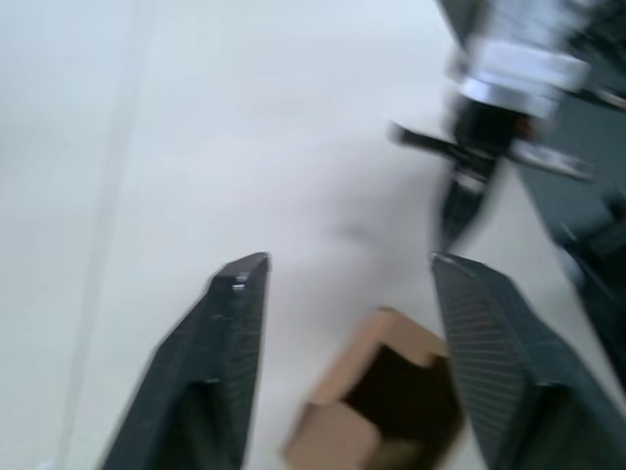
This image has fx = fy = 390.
> the camera and the surface at (502, 35) less than 400 millimetres apart?
A: No
B: Yes
B
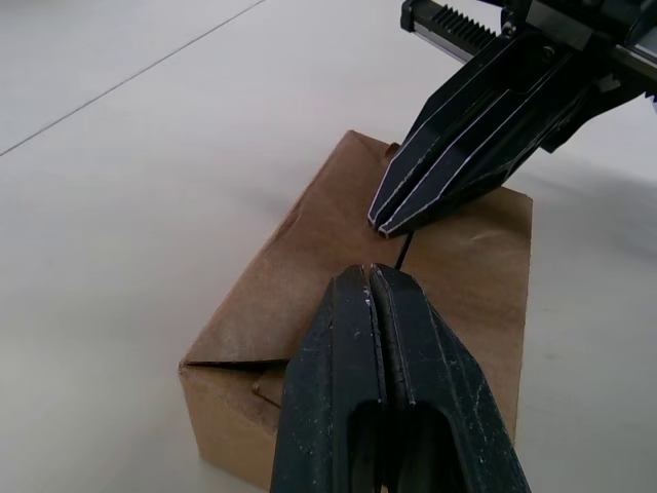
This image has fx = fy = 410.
> the camera and the surface at (414, 204) less than 60 millimetres apart?
A: Yes
B: No
B
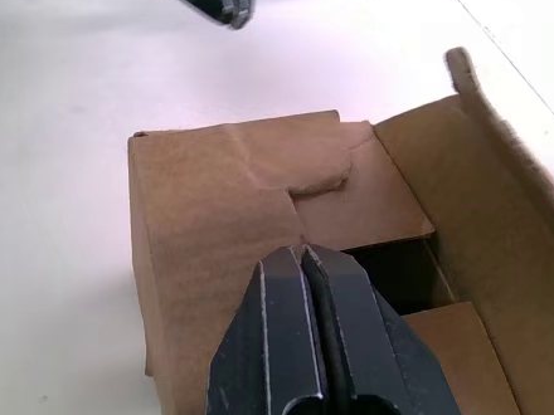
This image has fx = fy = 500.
> the camera and the surface at (418, 315) less than 180 millimetres apart?
A: No
B: Yes
B
